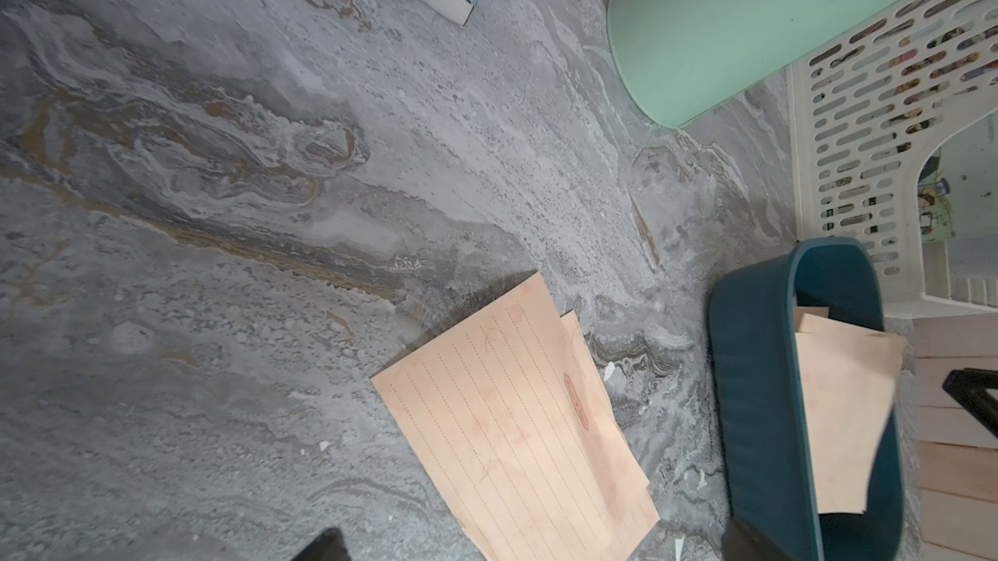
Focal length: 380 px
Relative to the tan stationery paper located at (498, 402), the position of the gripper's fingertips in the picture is lower.
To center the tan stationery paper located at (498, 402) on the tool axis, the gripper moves 20 mm left and 35 mm down.
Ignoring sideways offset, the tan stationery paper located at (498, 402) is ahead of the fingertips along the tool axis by 95 mm.
